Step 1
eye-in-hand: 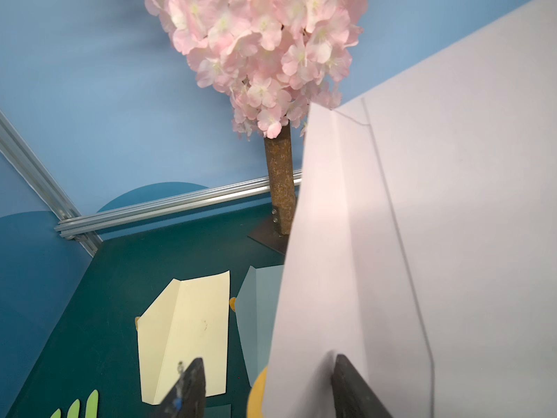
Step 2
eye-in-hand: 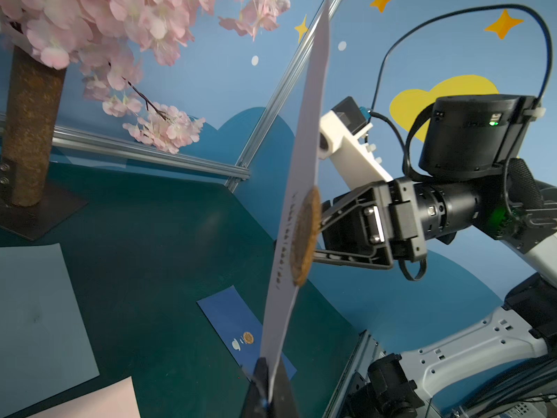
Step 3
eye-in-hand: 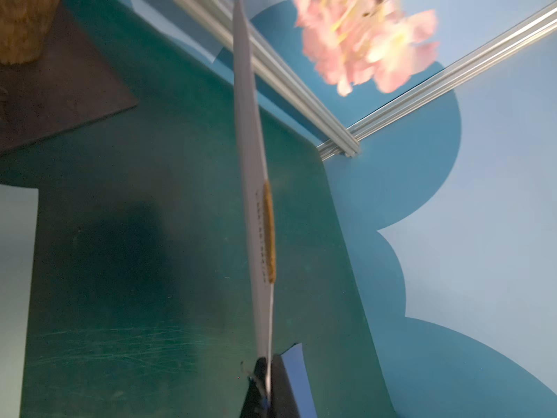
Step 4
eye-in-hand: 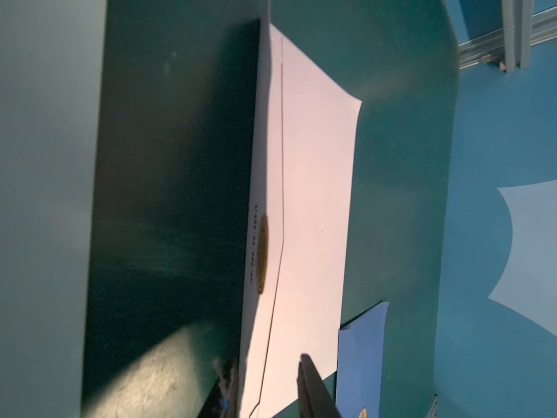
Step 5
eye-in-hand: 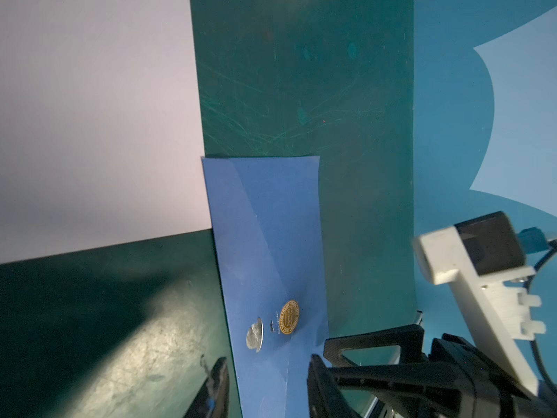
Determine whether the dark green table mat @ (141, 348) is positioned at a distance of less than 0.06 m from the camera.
no

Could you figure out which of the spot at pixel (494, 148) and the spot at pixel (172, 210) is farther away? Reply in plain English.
The spot at pixel (494, 148) is further.

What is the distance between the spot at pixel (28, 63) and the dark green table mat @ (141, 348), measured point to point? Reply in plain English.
Approximately 0.110 m.

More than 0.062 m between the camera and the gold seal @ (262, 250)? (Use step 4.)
yes

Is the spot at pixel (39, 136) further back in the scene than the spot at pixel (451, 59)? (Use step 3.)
no

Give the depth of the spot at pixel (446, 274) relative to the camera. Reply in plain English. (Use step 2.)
About 0.637 m from the camera.

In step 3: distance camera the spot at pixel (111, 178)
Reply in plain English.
The spot at pixel (111, 178) sits about 0.195 m away.

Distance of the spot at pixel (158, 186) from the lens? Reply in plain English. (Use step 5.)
Around 0.108 m.

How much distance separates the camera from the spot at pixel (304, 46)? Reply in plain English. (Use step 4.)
0.155 m.

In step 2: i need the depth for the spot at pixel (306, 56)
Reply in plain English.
0.761 m or so.

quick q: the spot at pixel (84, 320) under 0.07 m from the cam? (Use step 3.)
no

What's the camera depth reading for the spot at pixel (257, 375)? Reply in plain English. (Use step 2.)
I'd say 0.077 m.

